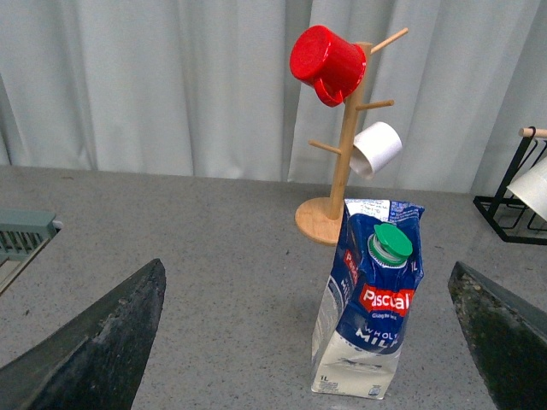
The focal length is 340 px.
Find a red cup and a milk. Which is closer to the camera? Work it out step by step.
Red cup: pixel (326, 53), depth ≈ 38.1 cm
Milk: pixel (369, 328), depth ≈ 25.4 cm
Comparison: 25.4 < 38.1
Closer: milk
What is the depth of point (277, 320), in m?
0.416
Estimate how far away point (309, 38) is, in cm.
40.1
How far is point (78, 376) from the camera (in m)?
0.062
